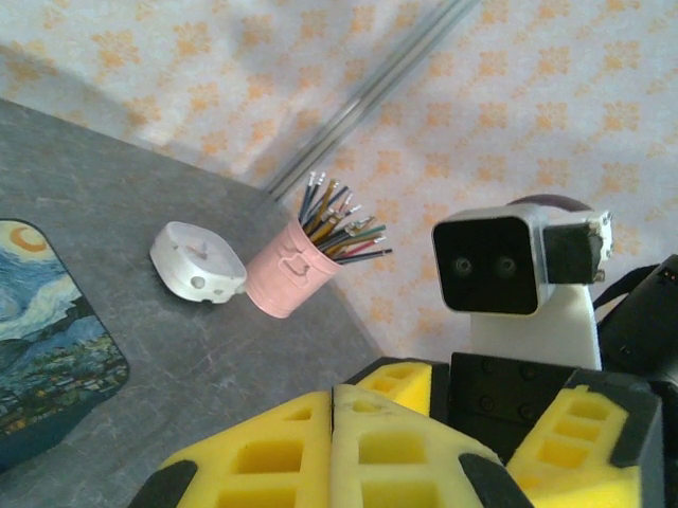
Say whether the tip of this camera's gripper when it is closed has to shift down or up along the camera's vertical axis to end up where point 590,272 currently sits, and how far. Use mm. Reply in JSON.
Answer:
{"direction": "up", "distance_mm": 28}

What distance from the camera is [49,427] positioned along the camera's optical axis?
0.691ft

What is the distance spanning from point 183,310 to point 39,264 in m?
0.190

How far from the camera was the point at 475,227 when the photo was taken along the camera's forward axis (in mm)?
165

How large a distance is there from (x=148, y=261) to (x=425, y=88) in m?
0.589

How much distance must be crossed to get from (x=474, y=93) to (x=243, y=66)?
0.399m

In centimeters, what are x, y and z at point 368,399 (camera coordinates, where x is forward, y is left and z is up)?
(8.4, -0.7, -2.9)

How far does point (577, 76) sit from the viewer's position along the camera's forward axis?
0.657 metres

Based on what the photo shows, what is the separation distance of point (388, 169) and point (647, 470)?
0.733 meters

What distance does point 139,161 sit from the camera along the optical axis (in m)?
0.564

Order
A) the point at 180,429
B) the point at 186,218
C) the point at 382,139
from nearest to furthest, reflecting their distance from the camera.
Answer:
the point at 180,429
the point at 186,218
the point at 382,139

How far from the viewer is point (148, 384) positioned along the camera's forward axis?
0.341 meters

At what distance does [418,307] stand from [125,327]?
0.510 m

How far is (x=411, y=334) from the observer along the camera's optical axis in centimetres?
74.7

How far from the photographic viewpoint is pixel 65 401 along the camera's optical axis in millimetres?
209

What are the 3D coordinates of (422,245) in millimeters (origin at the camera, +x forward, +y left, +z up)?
(753, -159, 18)

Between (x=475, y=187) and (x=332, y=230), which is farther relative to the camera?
(x=475, y=187)

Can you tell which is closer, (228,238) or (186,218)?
(186,218)

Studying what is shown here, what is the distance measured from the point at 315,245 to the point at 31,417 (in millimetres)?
353

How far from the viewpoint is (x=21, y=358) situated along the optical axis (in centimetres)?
20.7

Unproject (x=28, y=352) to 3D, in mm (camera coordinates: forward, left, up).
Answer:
(211, 156, -50)

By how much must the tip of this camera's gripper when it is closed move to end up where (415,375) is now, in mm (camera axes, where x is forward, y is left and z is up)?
(63, -30, -11)

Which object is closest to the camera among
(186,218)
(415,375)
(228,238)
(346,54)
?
(415,375)

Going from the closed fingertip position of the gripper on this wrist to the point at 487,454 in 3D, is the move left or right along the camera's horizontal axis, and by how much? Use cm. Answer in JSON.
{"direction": "right", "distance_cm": 2.2}

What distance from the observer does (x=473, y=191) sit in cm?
71.9

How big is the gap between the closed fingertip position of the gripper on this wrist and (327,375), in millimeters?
479
